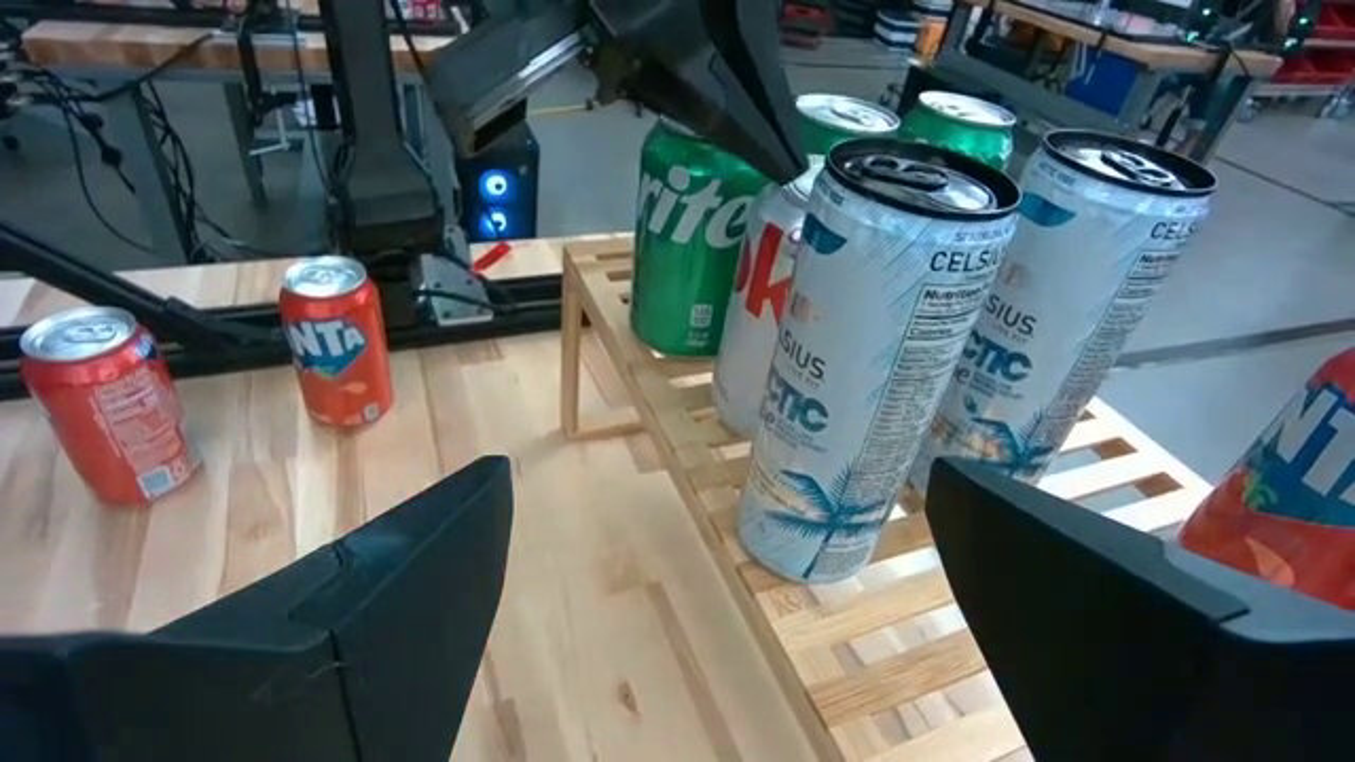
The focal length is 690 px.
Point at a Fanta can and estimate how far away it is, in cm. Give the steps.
Location: (341, 341)
Endpoints: (319, 257), (353, 427)
Apparent span = √((353 − 319)² + (427 − 257)²) = 173 px
Real span ≈ 12.8 cm
Distance = focal length × real span / apparent span = 690 × 12.8 / 173 = 51.1 cm
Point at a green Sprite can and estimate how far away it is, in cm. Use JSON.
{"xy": [693, 263], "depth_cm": 32.9}
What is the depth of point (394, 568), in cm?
6.9
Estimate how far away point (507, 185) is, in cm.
196.5
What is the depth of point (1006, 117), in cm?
38.1
